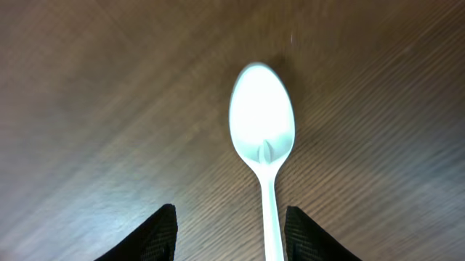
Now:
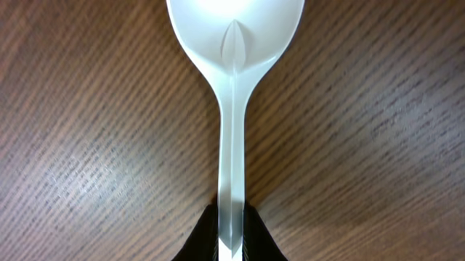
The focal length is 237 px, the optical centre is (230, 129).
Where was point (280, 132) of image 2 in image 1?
[323, 200]
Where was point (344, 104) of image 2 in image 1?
[362, 188]
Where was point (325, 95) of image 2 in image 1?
[350, 181]
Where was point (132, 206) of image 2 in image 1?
[225, 234]
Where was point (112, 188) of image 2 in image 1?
[216, 221]
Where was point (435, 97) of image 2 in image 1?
[420, 191]
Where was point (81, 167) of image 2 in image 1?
[202, 205]
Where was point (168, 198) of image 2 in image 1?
[249, 232]
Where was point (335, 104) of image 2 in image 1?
[357, 187]
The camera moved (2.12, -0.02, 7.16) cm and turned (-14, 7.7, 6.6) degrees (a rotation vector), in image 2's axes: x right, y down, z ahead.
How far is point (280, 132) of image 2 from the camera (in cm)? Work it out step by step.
Match in image 1: (323, 200)
Lens distortion: small
Corrected for the turn = (323, 200) rotated by (14, -7.7, -6.6) degrees = (289, 130)
Disparity in x = 289 − 280 = 9 px, too small to triangulate
Depth ≈ 8.7 cm
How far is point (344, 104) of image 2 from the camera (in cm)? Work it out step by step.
Match in image 1: (362, 188)
Lens distortion: small
Corrected for the turn = (362, 188) rotated by (14, -7.7, -6.6) degrees = (323, 115)
Disparity in x = 323 − 344 = -21 px
Pixels from centre = 323 − 230 = 93 px
Depth = (focal length × move right − pixels from centre × move ahead) ÷ disparity = (237 × 2.12 − 93 × 7.16) ÷ (-21) = (502.44 − 665.88) ÷ (-21) = -163.44 ÷ (-21) = 7.8 cm
